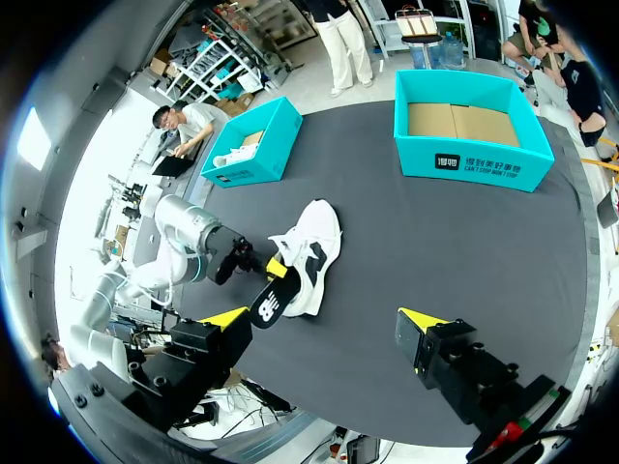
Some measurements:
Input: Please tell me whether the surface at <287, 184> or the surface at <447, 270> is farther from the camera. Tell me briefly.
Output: The surface at <287, 184> is deeper.
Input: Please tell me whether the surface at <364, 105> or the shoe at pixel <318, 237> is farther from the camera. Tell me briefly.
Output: The surface at <364, 105> is deeper.
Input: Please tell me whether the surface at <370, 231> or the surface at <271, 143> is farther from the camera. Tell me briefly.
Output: The surface at <271, 143> is deeper.
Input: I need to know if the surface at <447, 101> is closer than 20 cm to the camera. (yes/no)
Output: no
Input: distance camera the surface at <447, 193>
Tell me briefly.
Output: I'd estimate 40.5 cm.
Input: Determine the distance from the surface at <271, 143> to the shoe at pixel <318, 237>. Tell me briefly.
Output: Close to 36.5 cm.
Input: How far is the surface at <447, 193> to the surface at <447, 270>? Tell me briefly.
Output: roughly 17.7 cm
